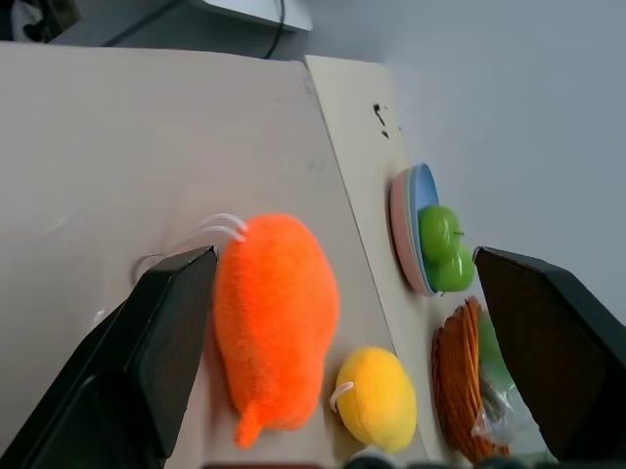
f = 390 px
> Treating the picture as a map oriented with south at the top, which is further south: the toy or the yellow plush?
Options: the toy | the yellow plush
the toy
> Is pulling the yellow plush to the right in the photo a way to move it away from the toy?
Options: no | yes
yes
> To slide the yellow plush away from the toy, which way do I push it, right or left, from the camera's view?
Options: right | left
right
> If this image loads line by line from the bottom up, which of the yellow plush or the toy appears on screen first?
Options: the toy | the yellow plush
the yellow plush
